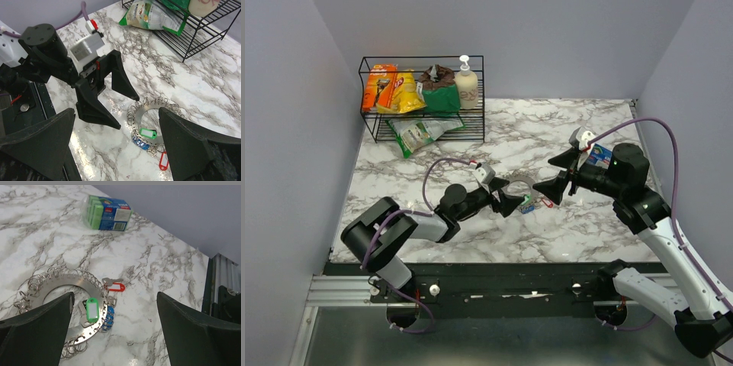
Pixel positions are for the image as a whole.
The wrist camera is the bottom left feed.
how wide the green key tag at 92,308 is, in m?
0.023 meters

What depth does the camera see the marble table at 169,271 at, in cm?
43.4 centimeters

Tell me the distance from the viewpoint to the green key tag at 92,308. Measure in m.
0.269 meters

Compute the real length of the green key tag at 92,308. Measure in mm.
48 millimeters

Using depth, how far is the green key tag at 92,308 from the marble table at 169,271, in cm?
26.6 centimeters

